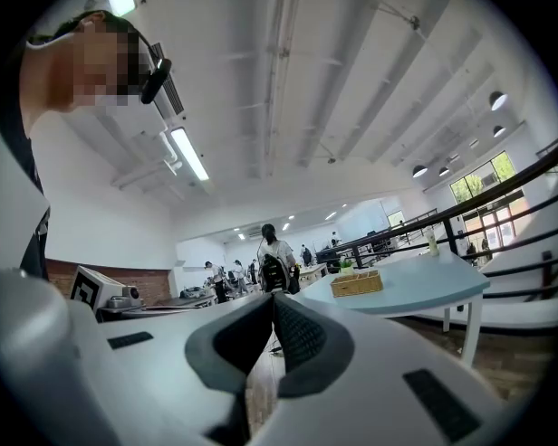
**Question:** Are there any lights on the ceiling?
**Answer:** Yes, there are

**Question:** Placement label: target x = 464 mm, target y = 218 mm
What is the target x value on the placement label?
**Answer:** The target x value is 464 mm.

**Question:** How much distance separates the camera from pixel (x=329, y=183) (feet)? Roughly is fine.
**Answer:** 13 ft.

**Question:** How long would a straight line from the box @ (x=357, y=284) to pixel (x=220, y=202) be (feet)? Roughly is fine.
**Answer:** 11 ft.

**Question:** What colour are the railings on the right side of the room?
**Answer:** The railings are black.

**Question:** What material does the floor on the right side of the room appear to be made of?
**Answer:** Wood or wood-look planks

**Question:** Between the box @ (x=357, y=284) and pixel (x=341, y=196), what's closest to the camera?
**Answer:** The box @ (x=357, y=284).

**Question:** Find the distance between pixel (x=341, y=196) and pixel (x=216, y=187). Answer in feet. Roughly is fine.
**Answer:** 12 ft.

